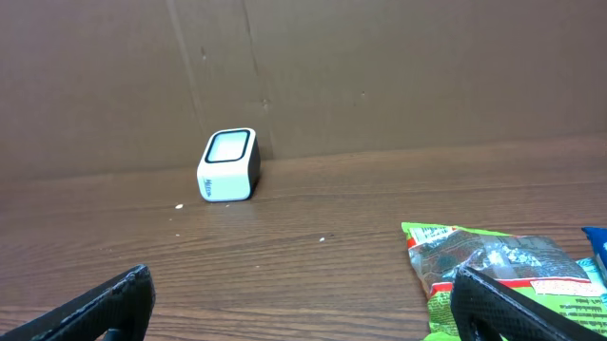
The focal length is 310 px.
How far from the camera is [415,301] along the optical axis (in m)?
0.294

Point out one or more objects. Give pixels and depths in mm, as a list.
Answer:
- green snack packet (494, 266): 259 mm
- brown cardboard wall (381, 66): 549 mm

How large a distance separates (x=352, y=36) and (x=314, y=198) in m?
0.289

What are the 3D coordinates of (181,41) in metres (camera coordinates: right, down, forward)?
(-0.232, -0.246, 0.581)

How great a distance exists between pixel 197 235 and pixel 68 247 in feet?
0.679

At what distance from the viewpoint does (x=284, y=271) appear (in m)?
0.355

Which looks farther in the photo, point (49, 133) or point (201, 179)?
point (49, 133)

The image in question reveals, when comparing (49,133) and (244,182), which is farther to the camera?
(49,133)

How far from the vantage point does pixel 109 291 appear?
0.247ft

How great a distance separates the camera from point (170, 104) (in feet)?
2.091

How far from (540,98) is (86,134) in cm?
92.6

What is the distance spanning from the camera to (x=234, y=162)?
0.504 meters

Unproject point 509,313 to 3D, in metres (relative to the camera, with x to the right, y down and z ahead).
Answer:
(0.046, 0.032, 0.069)

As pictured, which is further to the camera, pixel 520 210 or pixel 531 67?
pixel 531 67

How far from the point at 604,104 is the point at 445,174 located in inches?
12.08

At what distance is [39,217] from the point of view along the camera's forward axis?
57.2cm

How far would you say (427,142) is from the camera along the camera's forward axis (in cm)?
59.3

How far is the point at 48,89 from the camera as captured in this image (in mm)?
663
